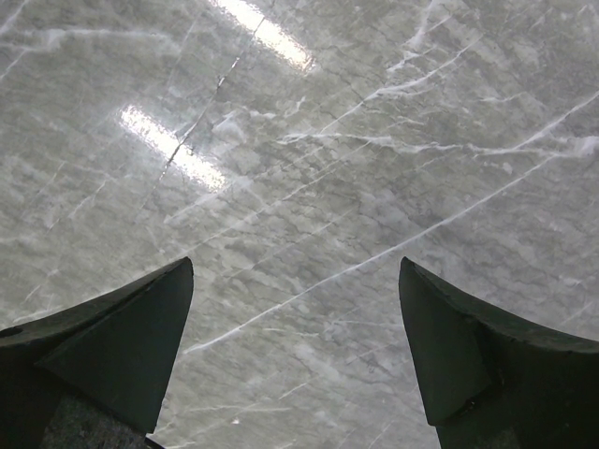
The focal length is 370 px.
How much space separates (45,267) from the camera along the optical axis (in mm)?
307

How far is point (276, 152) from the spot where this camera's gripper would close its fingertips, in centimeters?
14.0

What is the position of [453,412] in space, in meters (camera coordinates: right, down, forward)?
(0.037, 0.048, 0.093)

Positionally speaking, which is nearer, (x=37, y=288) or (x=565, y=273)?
(x=565, y=273)

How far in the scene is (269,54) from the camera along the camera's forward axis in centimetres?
25.1

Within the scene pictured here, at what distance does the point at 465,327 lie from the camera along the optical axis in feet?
0.280

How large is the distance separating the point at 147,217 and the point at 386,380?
0.790 ft

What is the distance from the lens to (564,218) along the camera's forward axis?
26.9cm

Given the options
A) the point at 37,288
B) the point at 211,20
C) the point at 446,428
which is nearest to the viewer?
the point at 446,428

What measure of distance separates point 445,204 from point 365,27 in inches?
5.35

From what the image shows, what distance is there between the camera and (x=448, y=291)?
0.108 meters

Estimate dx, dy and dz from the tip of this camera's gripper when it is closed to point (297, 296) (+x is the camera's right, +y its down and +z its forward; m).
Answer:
(-0.002, 0.041, 0.150)

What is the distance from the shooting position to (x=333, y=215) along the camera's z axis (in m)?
0.279

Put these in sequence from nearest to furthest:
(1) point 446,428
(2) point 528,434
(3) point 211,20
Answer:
1. (2) point 528,434
2. (1) point 446,428
3. (3) point 211,20

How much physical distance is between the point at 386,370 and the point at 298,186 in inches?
6.88

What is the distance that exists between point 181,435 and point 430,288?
33.7 cm

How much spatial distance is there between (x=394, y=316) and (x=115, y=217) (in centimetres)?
23.7

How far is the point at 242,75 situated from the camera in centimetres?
25.6

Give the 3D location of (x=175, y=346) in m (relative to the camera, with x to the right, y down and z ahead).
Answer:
(-0.047, 0.045, 0.131)

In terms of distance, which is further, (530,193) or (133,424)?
(530,193)

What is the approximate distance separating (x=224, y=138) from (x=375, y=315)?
18.3 cm

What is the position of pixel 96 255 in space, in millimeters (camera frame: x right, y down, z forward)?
(-173, 27, 301)

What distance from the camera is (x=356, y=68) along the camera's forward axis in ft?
0.822

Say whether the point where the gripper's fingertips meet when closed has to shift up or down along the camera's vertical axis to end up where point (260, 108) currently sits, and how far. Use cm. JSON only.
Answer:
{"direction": "up", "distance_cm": 9.9}

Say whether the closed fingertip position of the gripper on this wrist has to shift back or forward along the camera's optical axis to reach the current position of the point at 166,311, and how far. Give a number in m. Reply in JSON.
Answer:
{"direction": "back", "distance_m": 0.027}

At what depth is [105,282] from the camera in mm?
307

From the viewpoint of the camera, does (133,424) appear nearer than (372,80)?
Yes
